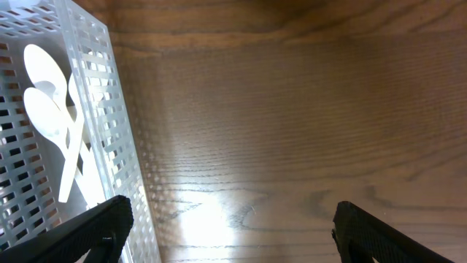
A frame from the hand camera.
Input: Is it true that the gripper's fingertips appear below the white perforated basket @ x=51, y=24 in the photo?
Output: Yes.
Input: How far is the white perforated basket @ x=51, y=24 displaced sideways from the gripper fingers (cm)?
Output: Around 17.9 centimeters to the left.
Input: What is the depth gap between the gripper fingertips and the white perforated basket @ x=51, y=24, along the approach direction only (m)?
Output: I'd say 0.181 meters.
